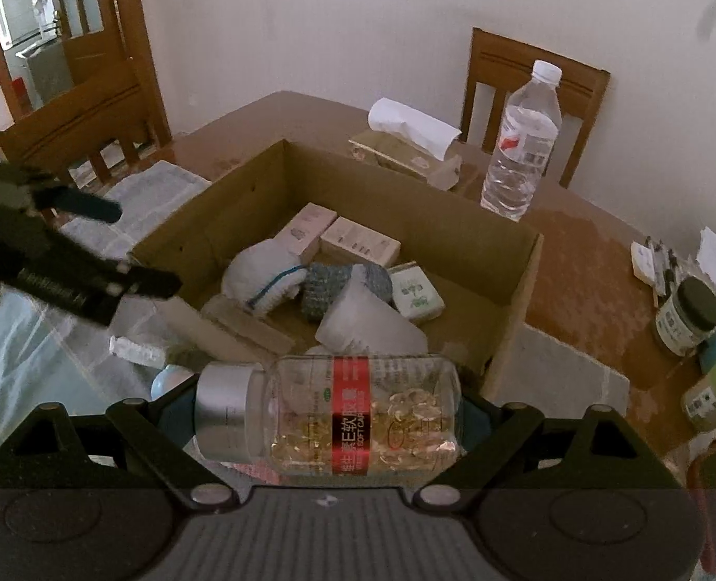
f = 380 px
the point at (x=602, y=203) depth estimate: 99.1 cm
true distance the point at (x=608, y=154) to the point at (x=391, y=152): 81.5 cm
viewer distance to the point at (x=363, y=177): 37.3 cm
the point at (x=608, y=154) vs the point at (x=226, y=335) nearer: the point at (x=226, y=335)
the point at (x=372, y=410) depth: 10.5 cm
